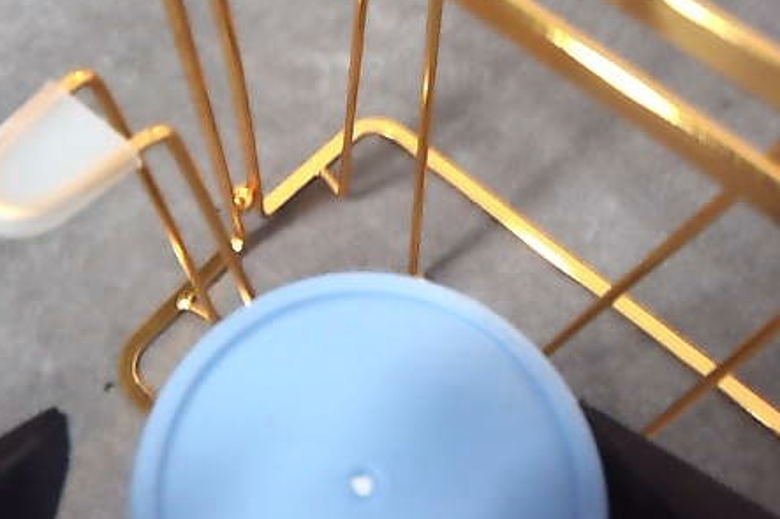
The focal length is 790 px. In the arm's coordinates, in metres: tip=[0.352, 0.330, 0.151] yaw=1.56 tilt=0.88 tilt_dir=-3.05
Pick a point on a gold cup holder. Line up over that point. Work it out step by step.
Gold cup holder: pixel (573, 43)
Going straight down, the gripper lands at: (321, 432)
Gap right in the image ≈ 0.033 m
Gap up in the image ≈ 0.028 m
Image right, in the arm's axes = (cos(yaw), sin(yaw)) = (cos(1.56), sin(1.56)) = (0.011, 1.000)
Image up, in the arm's axes = (-sin(yaw), cos(yaw)) = (-1.000, 0.011)
Move = gap right · image right + gap up · image up = 0.033 · (0.011, 1.000) + 0.028 · (-1.000, 0.011) = (-0.028, 0.033) m
Target = tip + move = (0.352, 0.330) + (-0.028, 0.033) = (0.324, 0.363) m
Length of the move = √((-0.028)² + 0.033²) = 0.043 m
Lined up before the move (within 0.02 m)? 0.043 ≥ 0.02, so no
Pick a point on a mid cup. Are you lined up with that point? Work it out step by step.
Mid cup: pixel (368, 474)
Going straight down, the gripper lands at: (321, 432)
Gap right in the image ≈ 0.008 m
Gap up in the image ≈ -0.012 m
Image right, in the arm's axes = (cos(yaw), sin(yaw)) = (cos(1.56), sin(1.56)) = (0.011, 1.000)
Image up, in the arm's axes = (-sin(yaw), cos(yaw)) = (-1.000, 0.011)
Move = gap right · image right + gap up · image up = 0.008 · (0.011, 1.000) + (-0.012) · (-1.000, 0.011) = (0.012, 0.008) m
Target = tip + move = (0.352, 0.330) + (0.012, 0.008) = (0.364, 0.338) m
Length of the move = √(0.012² + 0.008²) = 0.014 m
Lined up (within 0.02 m)? 0.014 < 0.02, so yes
